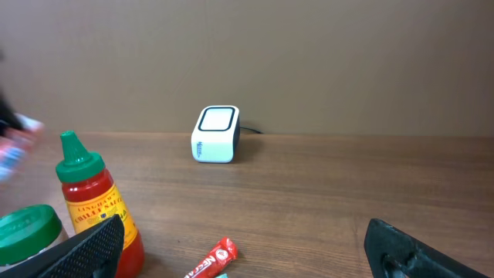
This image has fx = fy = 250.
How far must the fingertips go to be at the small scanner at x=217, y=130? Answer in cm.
43.4 cm.
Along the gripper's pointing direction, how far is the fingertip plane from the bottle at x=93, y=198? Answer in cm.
12.2 cm.
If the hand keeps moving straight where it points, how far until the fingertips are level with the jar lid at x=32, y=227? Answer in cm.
12.6 cm.
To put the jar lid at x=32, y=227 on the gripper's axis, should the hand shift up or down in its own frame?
Down.
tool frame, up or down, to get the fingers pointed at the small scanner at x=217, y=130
Down.
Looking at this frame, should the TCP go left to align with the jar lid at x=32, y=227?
Yes.
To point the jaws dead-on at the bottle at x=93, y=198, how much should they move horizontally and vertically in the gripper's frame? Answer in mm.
147 mm to the left, 81 mm down.
